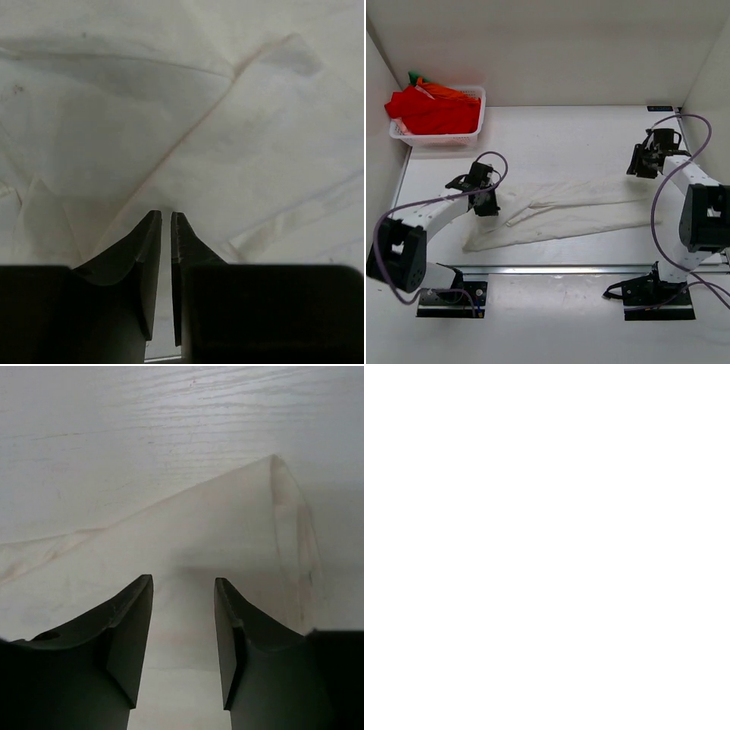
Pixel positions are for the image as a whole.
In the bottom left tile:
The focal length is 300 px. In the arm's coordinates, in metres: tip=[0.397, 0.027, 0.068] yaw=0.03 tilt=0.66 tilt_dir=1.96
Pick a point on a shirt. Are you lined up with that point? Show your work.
Shirt: pixel (202, 525)
Spot straight below the gripper: (206, 556)
Offset right in the image ≈ -0.002 m
Offset up in the image ≈ 0.020 m
Image right, in the arm's axes = (cos(yaw), sin(yaw)) = (cos(0.03), sin(0.03)) = (1.000, 0.030)
Image up, in the arm's axes = (-sin(yaw), cos(yaw)) = (-0.030, 1.000)
Move = offset right × image right + offset up × image up = -0.002 × (1.000, 0.030) + 0.020 × (-0.030, 1.000) = (-0.003, 0.020) m
New position = tip + move = (0.397, 0.027) + (-0.003, 0.020) = (0.394, 0.047) m
Length of the move = √((-0.003)² + 0.020²) = 0.02022 m
Lined up (within 0.02 m)? 0.02022 ≥ 0.02, so no
